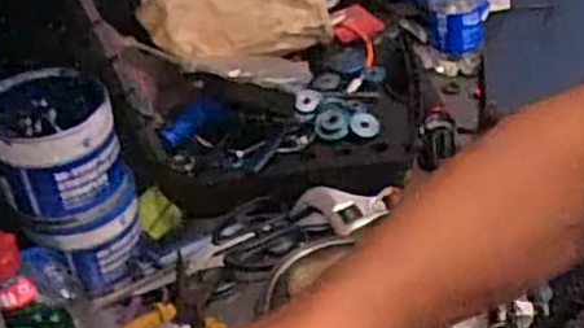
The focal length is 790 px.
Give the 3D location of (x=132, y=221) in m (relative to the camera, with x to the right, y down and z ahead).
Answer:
(-0.140, 0.051, 0.705)

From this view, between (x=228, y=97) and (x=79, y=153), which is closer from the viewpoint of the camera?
(x=79, y=153)

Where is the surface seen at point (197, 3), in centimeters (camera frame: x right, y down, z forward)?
(-9.9, -16.9, 86.0)

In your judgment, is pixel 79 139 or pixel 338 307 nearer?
pixel 338 307

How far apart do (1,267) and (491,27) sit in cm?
76.4

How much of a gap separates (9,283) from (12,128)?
164 mm

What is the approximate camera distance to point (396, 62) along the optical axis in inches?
36.69

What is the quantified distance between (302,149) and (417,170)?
0.381ft

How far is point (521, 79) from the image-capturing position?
1.213 meters

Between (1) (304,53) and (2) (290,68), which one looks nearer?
(2) (290,68)

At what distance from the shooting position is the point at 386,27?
0.995 meters

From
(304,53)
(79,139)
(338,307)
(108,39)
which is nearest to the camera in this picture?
(338,307)

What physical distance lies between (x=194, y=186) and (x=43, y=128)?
0.516ft

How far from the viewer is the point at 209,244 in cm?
73.5

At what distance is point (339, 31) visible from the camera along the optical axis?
971mm

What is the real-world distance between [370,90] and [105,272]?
336mm

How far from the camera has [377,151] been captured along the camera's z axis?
0.783 metres

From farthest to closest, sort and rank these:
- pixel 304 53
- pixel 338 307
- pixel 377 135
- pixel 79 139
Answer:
pixel 304 53
pixel 377 135
pixel 79 139
pixel 338 307

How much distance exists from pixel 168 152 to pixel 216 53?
0.439ft

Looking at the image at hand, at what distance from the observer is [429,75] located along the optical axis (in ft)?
3.168

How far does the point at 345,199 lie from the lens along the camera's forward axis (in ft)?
2.473

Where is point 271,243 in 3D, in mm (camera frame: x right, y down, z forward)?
(-19, 74, 740)

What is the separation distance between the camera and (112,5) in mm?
845
